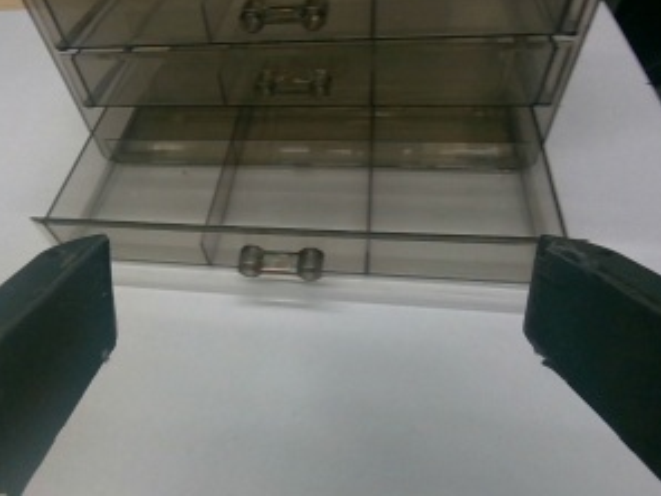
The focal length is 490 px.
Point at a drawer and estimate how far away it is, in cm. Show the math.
Position in the image: (237, 1)
Endpoints: (30, 4), (583, 4)
Span in the image = 583 - 30 = 553 px
Actual span ~ 22.6 cm
Distance = focal length * actual span / span in the image = 490 * 22.6 / 553 = 20.0 cm
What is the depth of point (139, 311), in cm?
21.6
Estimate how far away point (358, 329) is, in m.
0.20
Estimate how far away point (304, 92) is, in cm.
22.3
